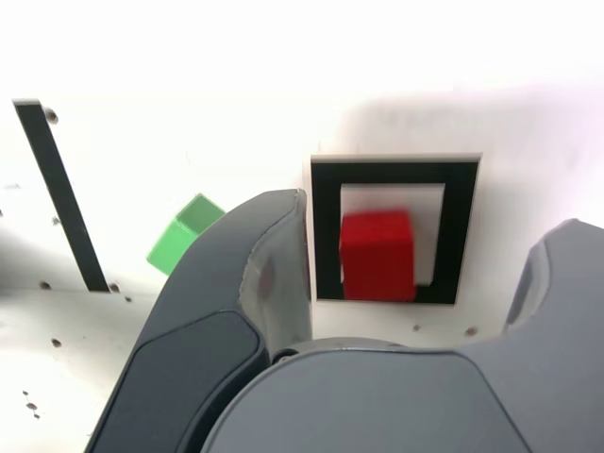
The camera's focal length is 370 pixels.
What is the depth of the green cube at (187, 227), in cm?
23.5
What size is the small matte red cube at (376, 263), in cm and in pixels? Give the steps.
Actual size ≈ 5.3 cm
Edges: (375, 213), (378, 300)
Apparent size = sqrt((378 - 375)^2 + (300 - 213)^2) = 87 px
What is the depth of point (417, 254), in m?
0.241
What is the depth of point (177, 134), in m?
0.228
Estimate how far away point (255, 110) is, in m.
0.215
